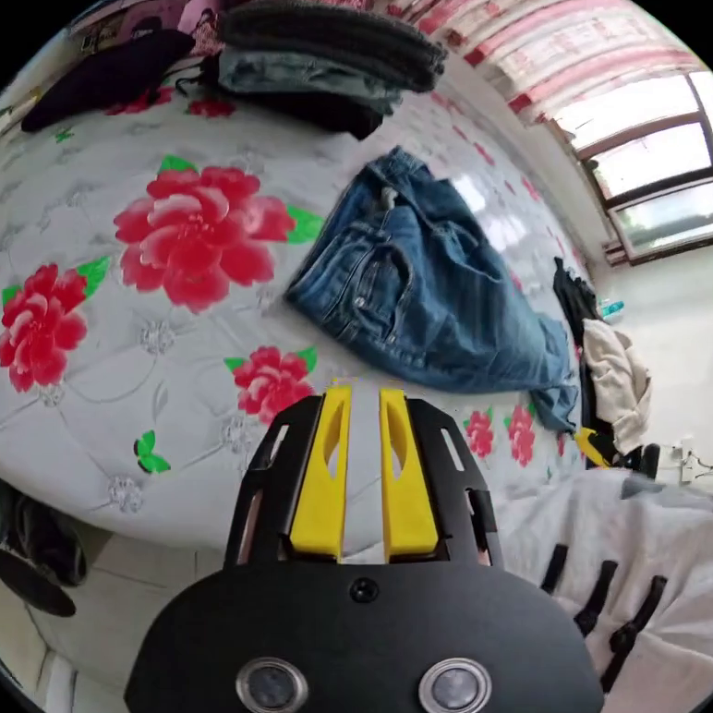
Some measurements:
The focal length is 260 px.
Q: Estimate the distance between the camera and the spot at <508, 426>. (Unit: centimeters) Just the number.
A: 42.6
Q: which is nearer, the spot at <291, 280> or the spot at <161, 491>
A: spot at <161, 491>
Q: Is the spot at <226, 514> or is the spot at <249, 344> the farther one from the camera?
A: spot at <249, 344>
Q: Range to the spot at <387, 264>? (Unit: centimeters) Just the number.
A: 29.6
Q: Estimate how far from the lens the spot at <161, 371> is. (Unit: centimeters) Just the number.
A: 19.1
Q: Measure the spot at <161, 371> to the spot at <291, 280>, straight line. (Unit: centimeters) Just the number.
A: 16.1
